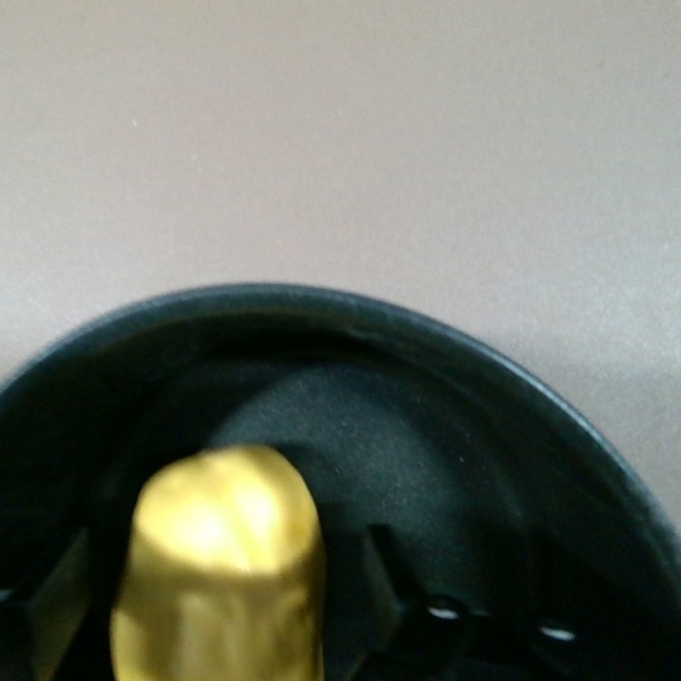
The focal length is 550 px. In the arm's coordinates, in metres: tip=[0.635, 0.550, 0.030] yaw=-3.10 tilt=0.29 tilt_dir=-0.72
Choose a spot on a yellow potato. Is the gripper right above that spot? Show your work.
Yellow potato: at (222, 569)
Spot straight below the gripper: (226, 542)
Error right in the picture ≈ 0.003 m
Error up in the picture ≈ -0.002 m
Picture right, in the arm's axes = (cos(yaw), sin(yaw)) = (cos(-3.10), sin(-3.10)) = (-0.999, -0.042)
Picture up, in the arm's axes = (-sin(yaw), cos(yaw)) = (0.042, -0.999)
Move = error right · picture right + error up · picture up = 0.003 · (-0.999, -0.042) + (-0.002) · (0.042, -0.999) = (-0.003, 0.002) m
New position = tip + move = (0.635, 0.550) + (-0.003, 0.002) = (0.632, 0.552) m
Distance to move = √((-0.003)² + 0.002²) = 0.004 m
Lined up (within 0.02 m)? 0.004 < 0.02, so yes
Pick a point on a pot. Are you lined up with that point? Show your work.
Pot: at (458, 468)
Spot straight below the gripper: (226, 542)
Error right in the picture ≈ 0.070 m
Error up in the picture ≈ 0.019 m
Picture right, in the arm's axes = (cos(yaw), sin(yaw)) = (cos(-3.10), sin(-3.10)) = (-0.999, -0.042)
Picture up, in the arm's axes = (-sin(yaw), cos(yaw)) = (0.042, -0.999)
Move = error right · picture right + error up · picture up = 0.070 · (-0.999, -0.042) + 0.019 · (0.042, -0.999) = (-0.069, -0.022) m
New position = tip + move = (0.635, 0.550) + (-0.069, -0.022) = (0.566, 0.528) m
Distance to move = √((-0.069)² + (-0.022)²) = 0.072 m
Lined up (within 0.02 m)? 0.072 ≥ 0.02, so no
